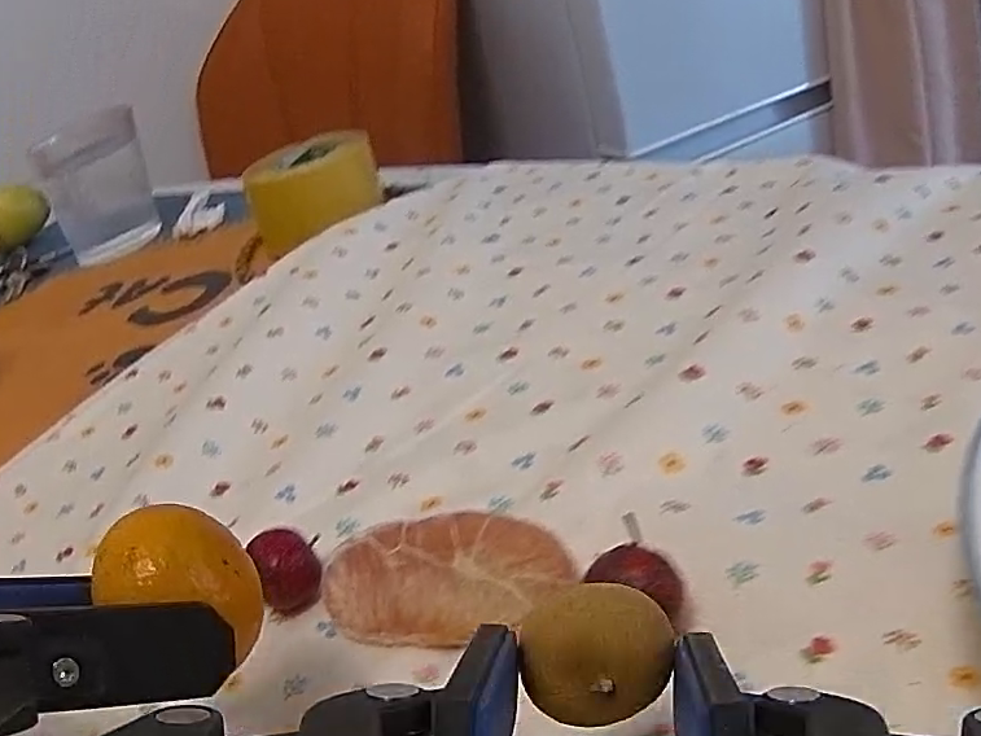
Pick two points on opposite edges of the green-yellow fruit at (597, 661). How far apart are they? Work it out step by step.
Actual size ≈ 2.0 cm
Edge pixels: (597, 583), (597, 726)
Size in pixels = 726 - 583 = 143 px
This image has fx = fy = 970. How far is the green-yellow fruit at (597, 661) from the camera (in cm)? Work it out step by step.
Depth = focal length * actual size / size in pixels = 970 * 2.0 / 143 = 13.6 cm
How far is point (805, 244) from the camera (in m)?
0.383
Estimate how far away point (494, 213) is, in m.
0.516
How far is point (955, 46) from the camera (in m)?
1.141
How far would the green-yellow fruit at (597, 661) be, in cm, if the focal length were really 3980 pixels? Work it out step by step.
Depth = focal length * actual size / size in pixels = 3980 * 2.0 / 143 = 55.7 cm
